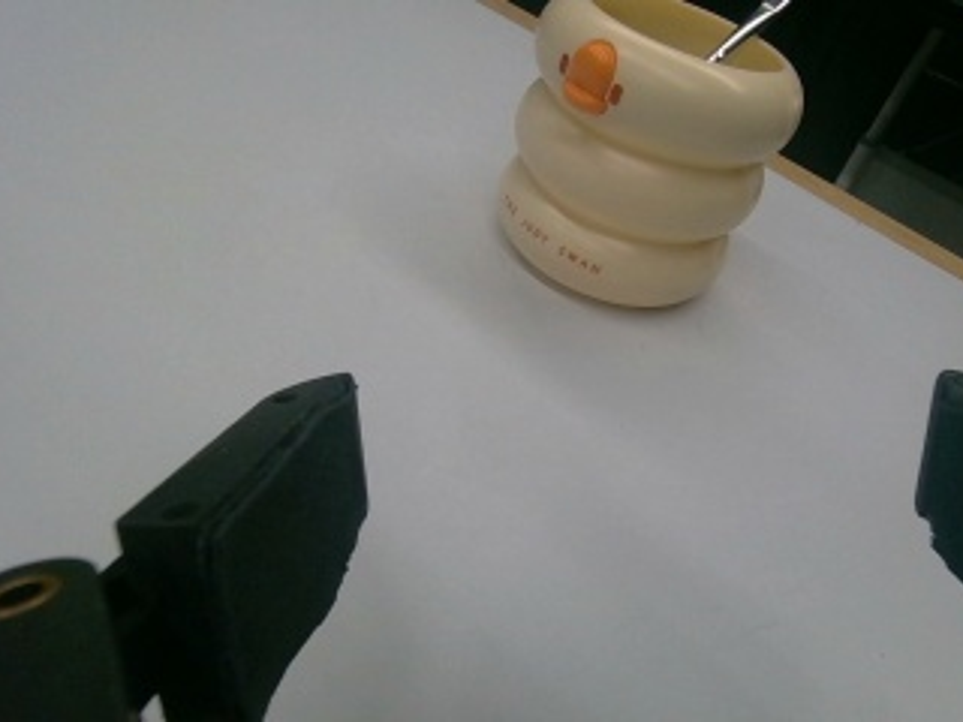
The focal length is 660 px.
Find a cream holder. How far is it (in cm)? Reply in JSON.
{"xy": [651, 127], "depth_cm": 21.5}
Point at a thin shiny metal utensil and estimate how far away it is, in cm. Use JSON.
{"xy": [726, 46], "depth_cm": 25.3}
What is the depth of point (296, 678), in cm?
13.7
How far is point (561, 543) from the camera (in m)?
0.181
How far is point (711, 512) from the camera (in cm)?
20.6
